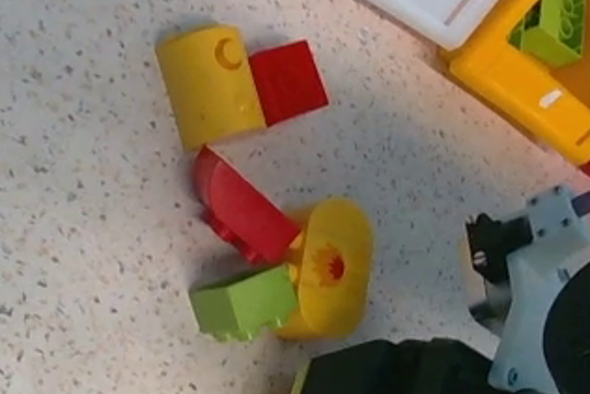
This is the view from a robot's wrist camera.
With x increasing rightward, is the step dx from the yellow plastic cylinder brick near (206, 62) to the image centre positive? yes
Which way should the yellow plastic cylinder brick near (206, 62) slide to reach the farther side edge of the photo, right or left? right
